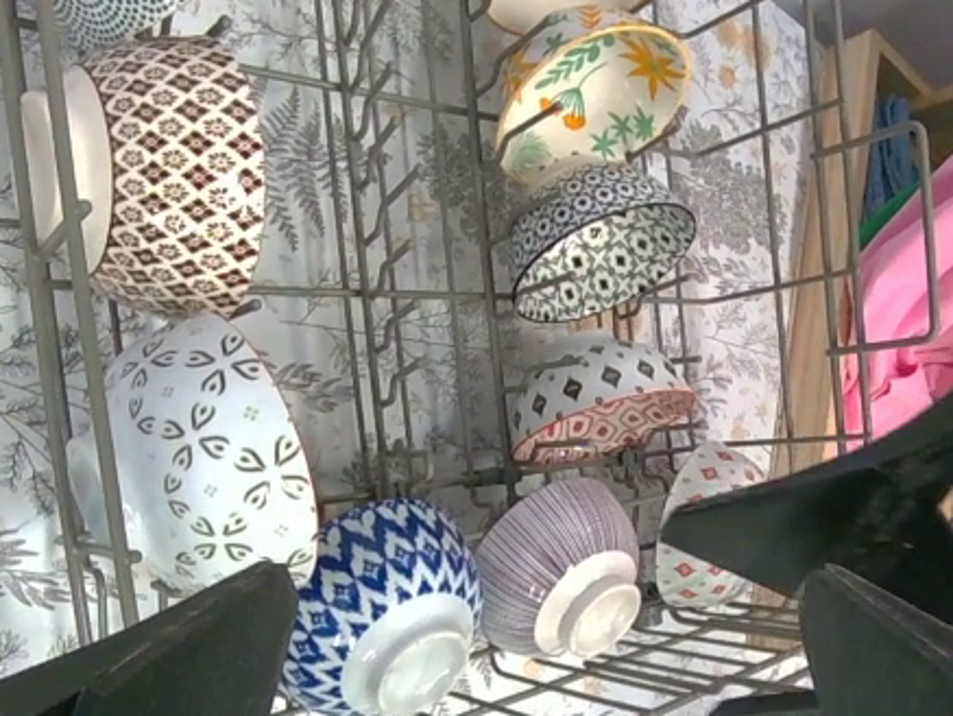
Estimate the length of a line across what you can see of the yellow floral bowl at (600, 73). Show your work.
Real size ≈ 11.2 cm
Opposite edges: (502, 113), (688, 56)
Size in pixels = √((688 - 502)² + (113 - 56)²) = 195 px
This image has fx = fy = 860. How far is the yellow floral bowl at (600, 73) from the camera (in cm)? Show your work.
Depth = focal length · real size / size in pixels = 860 · 11.2 / 195 = 49.4 cm
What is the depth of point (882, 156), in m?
0.758
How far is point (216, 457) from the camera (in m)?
0.290
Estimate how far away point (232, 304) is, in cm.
33.6
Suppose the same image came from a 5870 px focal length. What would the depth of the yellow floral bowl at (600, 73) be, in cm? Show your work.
Depth = focal length · real size / size in pixels = 5870 · 11.2 / 195 = 337.1 cm
